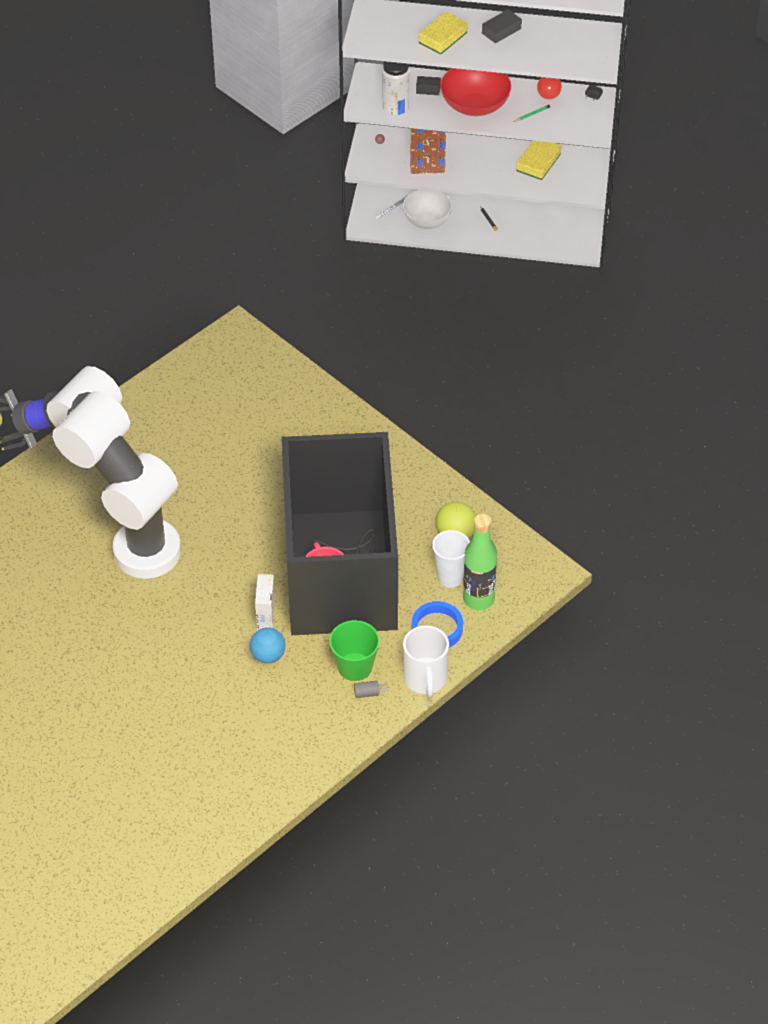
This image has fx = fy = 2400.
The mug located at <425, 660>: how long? 0.12 meters
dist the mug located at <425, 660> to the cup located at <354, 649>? 0.13 meters
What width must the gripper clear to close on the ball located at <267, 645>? 0.06 meters
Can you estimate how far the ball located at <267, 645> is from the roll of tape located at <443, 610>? 0.35 meters
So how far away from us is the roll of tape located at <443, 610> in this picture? 4.50 meters
